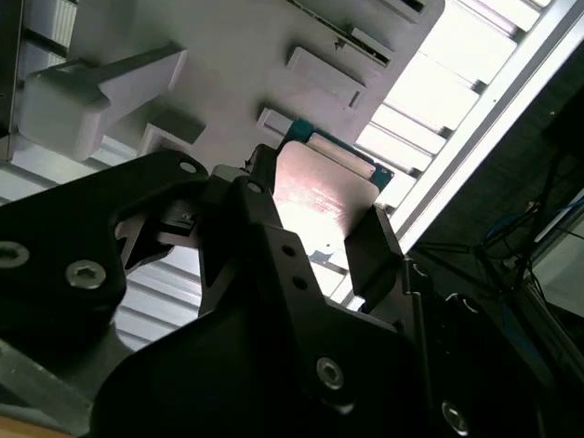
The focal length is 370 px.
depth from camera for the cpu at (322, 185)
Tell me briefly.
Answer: Depth: 14.3 centimetres.
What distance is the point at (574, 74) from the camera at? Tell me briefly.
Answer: Roughly 103.4 centimetres from the viewpoint.
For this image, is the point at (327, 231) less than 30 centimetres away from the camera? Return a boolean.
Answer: true
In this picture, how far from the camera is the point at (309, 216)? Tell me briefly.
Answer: That's 15.0 centimetres.
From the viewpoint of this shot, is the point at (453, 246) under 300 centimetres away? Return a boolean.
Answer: true
